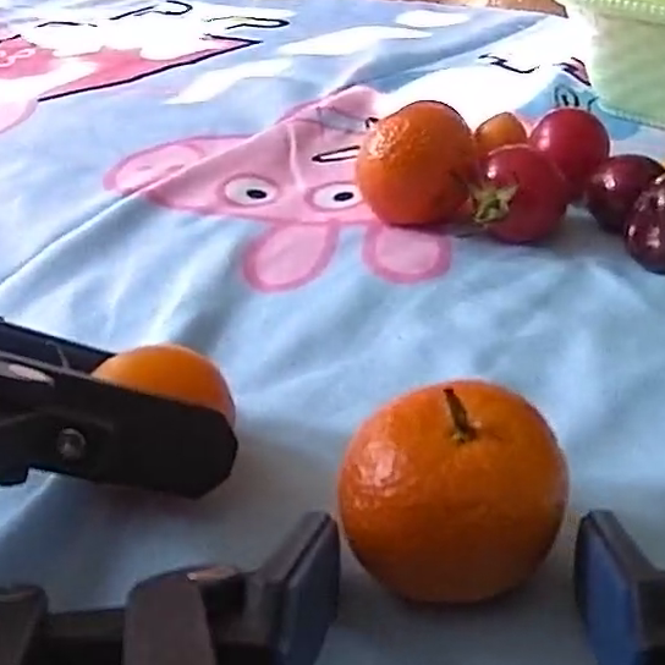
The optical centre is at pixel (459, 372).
Question: Camera-frame coordinates of the mandarin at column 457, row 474 (x right, y down, z forward), in cm?
Answer: (0.1, 2.3, 13.7)

